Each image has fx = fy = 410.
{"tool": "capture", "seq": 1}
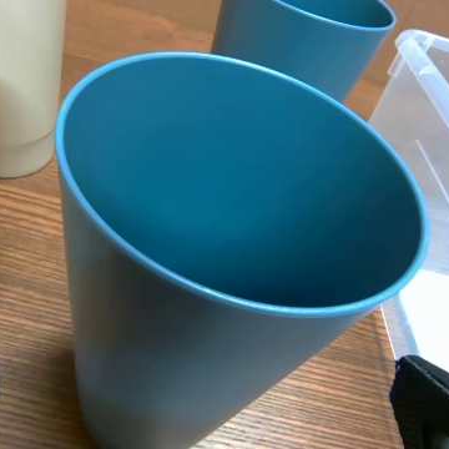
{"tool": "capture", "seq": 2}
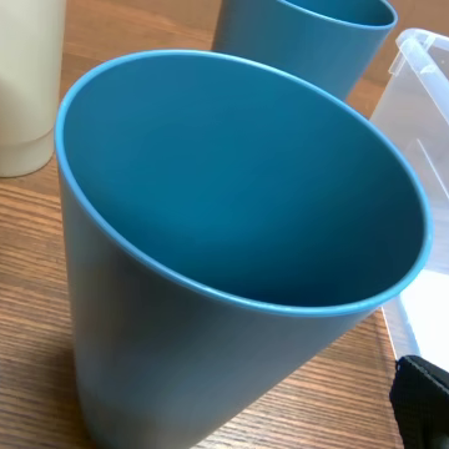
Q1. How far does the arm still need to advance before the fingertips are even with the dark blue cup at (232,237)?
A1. 72mm

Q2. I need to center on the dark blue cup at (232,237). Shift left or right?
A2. right

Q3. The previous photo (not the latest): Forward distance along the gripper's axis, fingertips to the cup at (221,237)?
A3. 77mm

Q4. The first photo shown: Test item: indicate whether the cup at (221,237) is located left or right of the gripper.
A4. right

